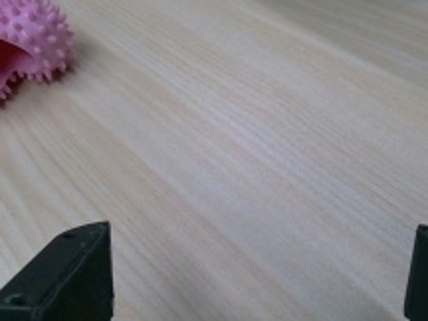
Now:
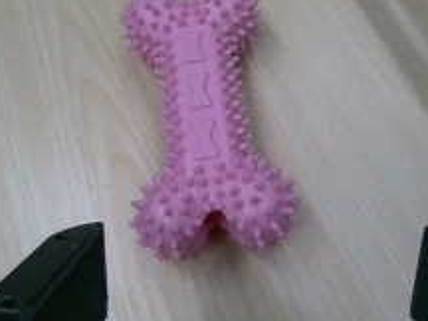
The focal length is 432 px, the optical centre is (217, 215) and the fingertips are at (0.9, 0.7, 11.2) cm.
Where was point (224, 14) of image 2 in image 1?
out of view
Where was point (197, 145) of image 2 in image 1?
out of view
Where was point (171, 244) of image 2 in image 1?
out of view
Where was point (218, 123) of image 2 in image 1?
out of view
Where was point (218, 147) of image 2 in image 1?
out of view
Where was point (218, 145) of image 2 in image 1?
out of view
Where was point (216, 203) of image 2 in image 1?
out of view
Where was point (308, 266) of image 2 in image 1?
[106, 82]
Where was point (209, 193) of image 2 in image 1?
out of view
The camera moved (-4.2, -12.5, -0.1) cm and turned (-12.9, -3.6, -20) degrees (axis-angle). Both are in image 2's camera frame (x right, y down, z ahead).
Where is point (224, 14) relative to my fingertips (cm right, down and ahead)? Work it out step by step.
Match in image 1: out of view, so can't triangulate
Estimated depth: about 17.2 cm
Right of the camera = (x - centre x) * depth / focal length = (224 - 217) * 17.2 / 432 = 0.3 cm
Down from the camera = (y - centre y) * depth / focal length = (14 - 215) * 17.2 / 432 = -8.0 cm
Offset = (right, down, depth) - fingertips = (0.3, -8.0, 17.2) - (0.9, 0.7, 11.2) = (-0.6, -8.7, 6.0) cm
Would the fingertips close on that exact spot? no
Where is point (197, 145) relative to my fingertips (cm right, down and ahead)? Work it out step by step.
Match in image 1: out of view, so can't triangulate
Estimated depth: about 15.3 cm
Right of the camera = (x - centre x) * depth / focal length = (197 - 217) * 15.3 / 432 = -0.7 cm
Down from the camera = (y - centre y) * depth / focal length = (145 - 215) * 15.3 / 432 = -2.5 cm
Offset = (right, down, depth) - fingertips = (-0.7, -2.5, 15.3) - (0.9, 0.7, 11.2) = (-1.6, -3.2, 4.1) cm
Would the fingertips close on that exact spot? no
